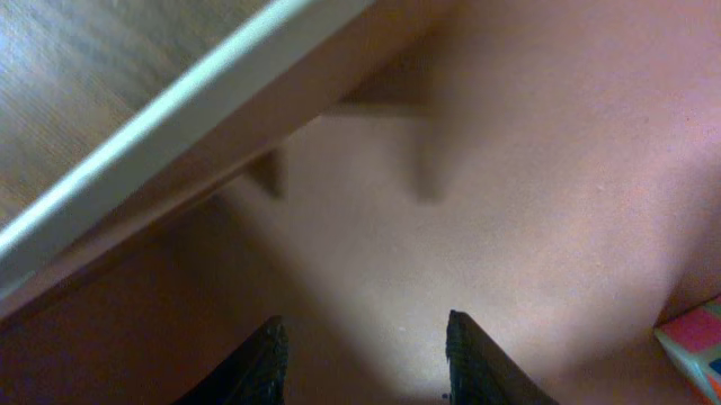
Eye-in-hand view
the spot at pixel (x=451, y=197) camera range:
123 mm
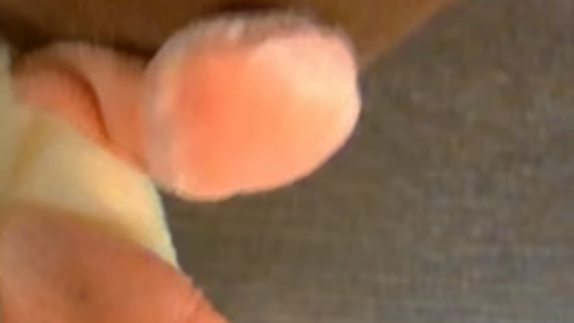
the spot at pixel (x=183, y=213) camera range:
138 mm
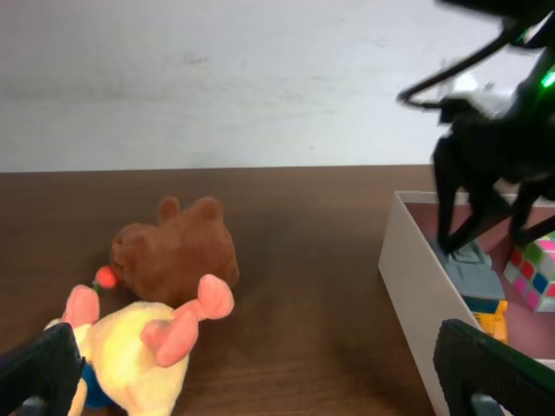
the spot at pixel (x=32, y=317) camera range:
322 mm
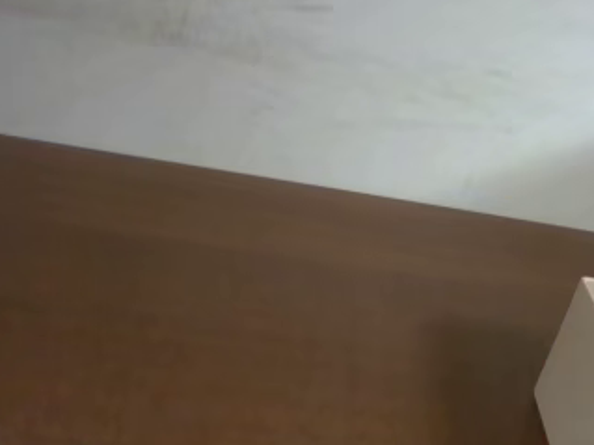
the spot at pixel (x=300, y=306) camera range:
436 mm
